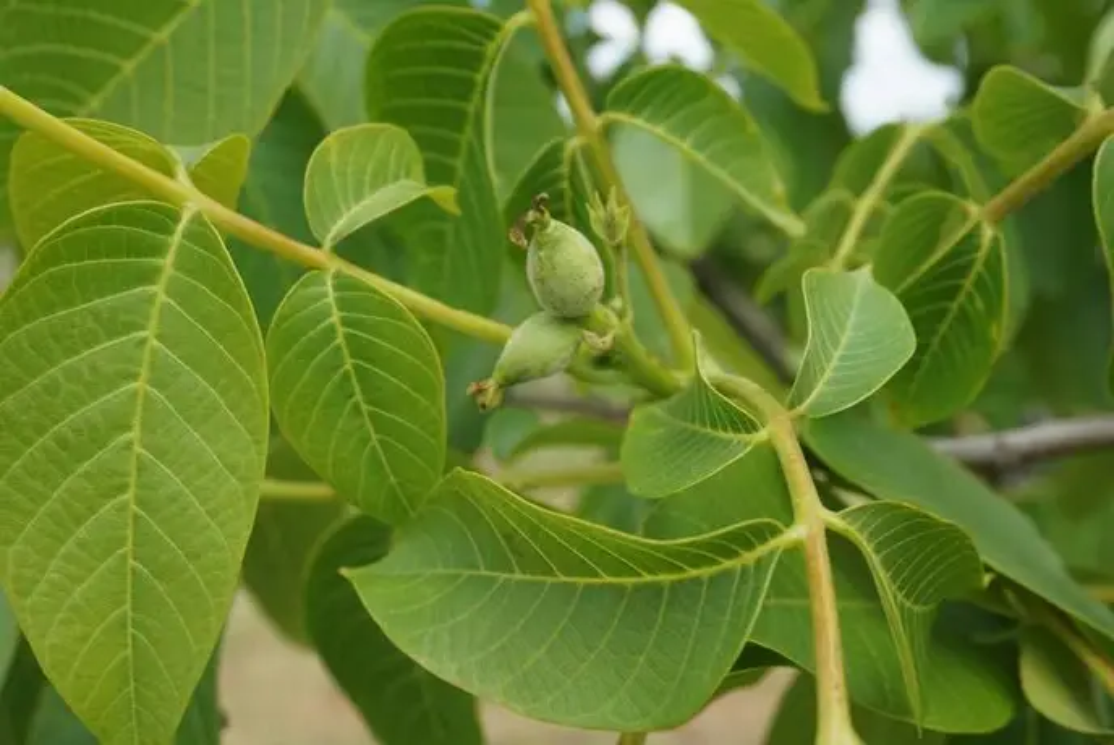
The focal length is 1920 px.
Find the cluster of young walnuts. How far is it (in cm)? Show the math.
Location: (557, 302)
Edge pixels: (497, 405), (572, 227)
Size in pixels = sqrt((572 - 497)^2 + (405 - 227)^2) = 193 px
Actual size ≈ 3.7 cm
Distance = focal length * actual size / size in pixels = 1920 * 3.7 / 193 = 36.8 cm
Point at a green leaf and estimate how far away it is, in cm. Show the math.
Location: (569, 608)
Edge pixels: (348, 575), (747, 630)
Size in pixels = sqrt((747 - 348)^2 + (630 - 575)^2) = 403 px
Actual size ≈ 7.3 cm
Distance = focal length * actual size / size in pixels = 1920 * 7.3 / 403 = 34.8 cm
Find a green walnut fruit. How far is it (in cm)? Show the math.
Location: (530, 357)
Edge pixels: (475, 397), (572, 323)
Size in pixels = sqrt((572 - 475)^2 + (397 - 323)^2) = 122 px
Actual size ≈ 2.3 cm
Distance = focal length * actual size / size in pixels = 1920 * 2.3 / 122 = 36.2 cm
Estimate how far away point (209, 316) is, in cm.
35.0
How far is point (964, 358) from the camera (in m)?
0.442
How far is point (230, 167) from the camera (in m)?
0.374
